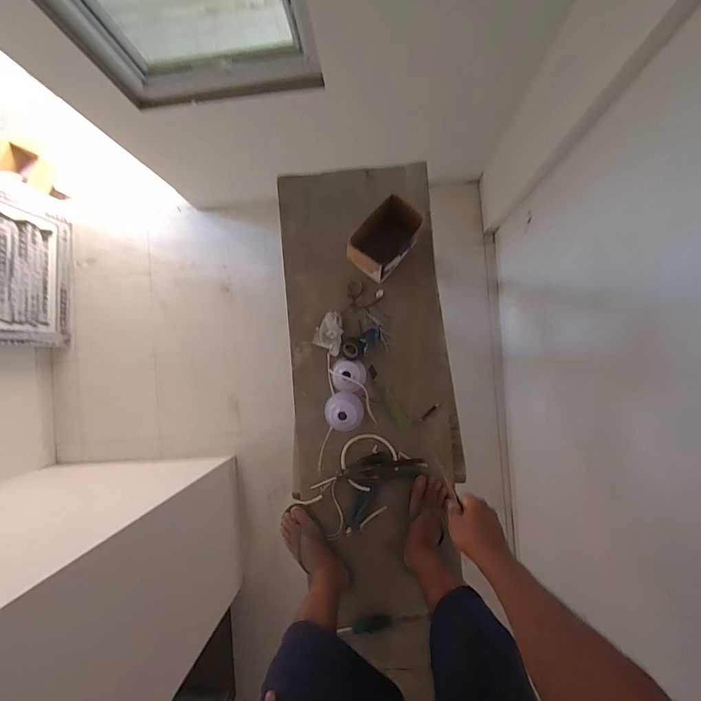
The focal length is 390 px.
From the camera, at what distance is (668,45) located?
2.819 ft

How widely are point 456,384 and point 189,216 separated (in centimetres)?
187.5

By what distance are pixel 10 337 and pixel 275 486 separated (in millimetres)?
1613

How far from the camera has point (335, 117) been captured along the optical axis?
213.8 centimetres

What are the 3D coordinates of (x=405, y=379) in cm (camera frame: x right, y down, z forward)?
(14.2, 7.4, 101.2)

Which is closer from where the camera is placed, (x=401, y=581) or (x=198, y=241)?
(x=401, y=581)

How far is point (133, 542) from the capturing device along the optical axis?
1.351 metres

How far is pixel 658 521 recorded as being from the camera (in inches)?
39.22

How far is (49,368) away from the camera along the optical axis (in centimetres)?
229.8

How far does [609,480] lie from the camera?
114.9 cm

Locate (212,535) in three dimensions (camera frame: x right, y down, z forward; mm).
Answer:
(-679, 904, 1904)

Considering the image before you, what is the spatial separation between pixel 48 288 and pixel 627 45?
2.701m

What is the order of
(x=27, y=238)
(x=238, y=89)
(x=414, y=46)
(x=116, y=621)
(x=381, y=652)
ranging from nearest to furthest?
(x=381, y=652) → (x=116, y=621) → (x=238, y=89) → (x=414, y=46) → (x=27, y=238)

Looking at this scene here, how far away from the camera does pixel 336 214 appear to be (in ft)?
3.293

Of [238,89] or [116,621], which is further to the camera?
[238,89]

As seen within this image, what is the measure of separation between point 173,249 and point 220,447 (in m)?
1.236

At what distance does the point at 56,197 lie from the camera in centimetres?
225.7

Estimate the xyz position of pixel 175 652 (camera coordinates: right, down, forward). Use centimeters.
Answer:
(-67.0, 115.7, 148.8)

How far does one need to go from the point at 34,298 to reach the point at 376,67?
2178 millimetres

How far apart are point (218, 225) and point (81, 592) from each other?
1847mm

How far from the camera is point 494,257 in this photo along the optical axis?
2.096 m

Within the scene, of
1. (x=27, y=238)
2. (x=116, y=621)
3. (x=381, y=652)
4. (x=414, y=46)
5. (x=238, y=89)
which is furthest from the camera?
(x=27, y=238)
